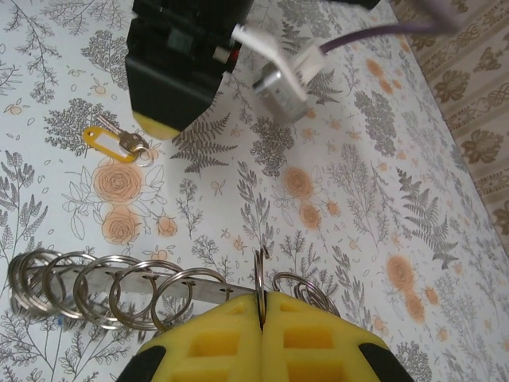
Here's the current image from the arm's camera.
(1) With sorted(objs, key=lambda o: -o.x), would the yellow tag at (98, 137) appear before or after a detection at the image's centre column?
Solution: after
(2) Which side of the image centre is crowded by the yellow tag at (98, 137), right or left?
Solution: left
